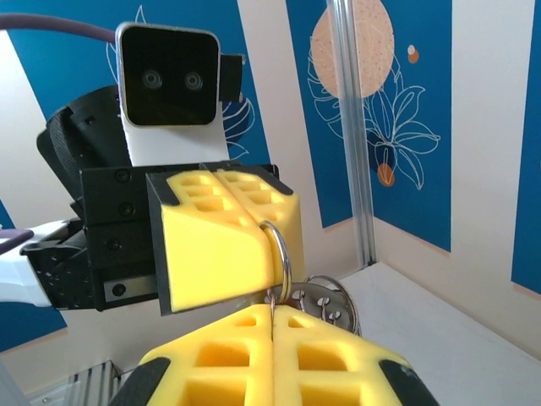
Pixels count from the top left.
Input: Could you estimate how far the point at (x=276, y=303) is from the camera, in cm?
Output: Roughly 9.6 cm
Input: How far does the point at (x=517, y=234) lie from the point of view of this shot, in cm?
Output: Roughly 54.3 cm
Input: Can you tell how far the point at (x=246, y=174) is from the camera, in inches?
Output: Roughly 5.7 in
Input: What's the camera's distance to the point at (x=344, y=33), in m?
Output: Roughly 0.750 m
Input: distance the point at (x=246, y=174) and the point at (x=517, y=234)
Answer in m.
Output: Roughly 0.584 m
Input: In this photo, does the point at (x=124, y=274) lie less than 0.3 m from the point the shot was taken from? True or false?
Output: True
